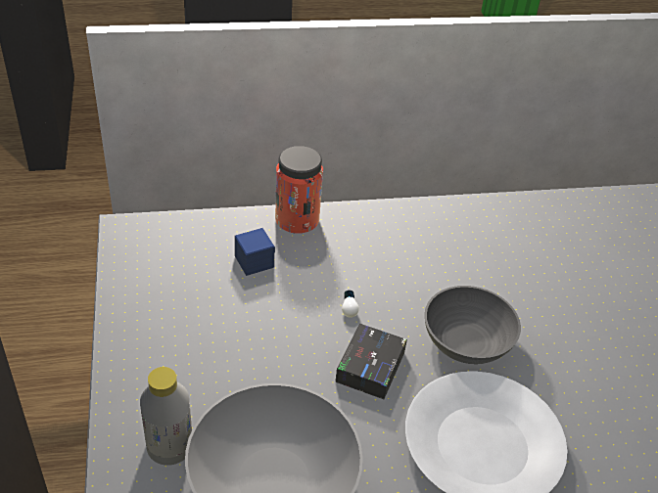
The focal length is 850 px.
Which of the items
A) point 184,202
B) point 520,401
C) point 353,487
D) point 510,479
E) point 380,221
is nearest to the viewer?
point 353,487

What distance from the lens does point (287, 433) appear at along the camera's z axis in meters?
0.991

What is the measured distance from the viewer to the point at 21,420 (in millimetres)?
1539

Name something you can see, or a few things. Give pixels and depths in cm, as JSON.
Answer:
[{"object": "plate", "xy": [485, 435], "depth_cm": 101.3}, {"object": "box", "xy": [371, 361], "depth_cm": 105.3}, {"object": "bowl", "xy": [471, 324], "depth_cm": 114.0}, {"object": "block", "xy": [254, 251], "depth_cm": 116.0}]

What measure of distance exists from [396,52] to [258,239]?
478 millimetres

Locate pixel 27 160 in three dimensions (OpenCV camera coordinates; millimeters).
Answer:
(-951, -271, 2676)

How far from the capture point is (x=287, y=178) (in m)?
1.186

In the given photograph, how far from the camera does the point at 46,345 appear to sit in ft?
7.224

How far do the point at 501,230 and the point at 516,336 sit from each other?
0.255 m

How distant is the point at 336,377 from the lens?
1.053 meters

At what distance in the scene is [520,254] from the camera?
1253mm

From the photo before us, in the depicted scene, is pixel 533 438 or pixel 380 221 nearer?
pixel 533 438

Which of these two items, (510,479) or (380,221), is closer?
(510,479)

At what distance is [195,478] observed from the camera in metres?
0.907

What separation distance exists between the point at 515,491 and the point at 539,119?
857mm

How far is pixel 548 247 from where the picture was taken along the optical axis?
1267 millimetres

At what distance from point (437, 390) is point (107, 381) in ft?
1.324

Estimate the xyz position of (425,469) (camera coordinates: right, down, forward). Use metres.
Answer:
(0.108, 0.250, 0.955)
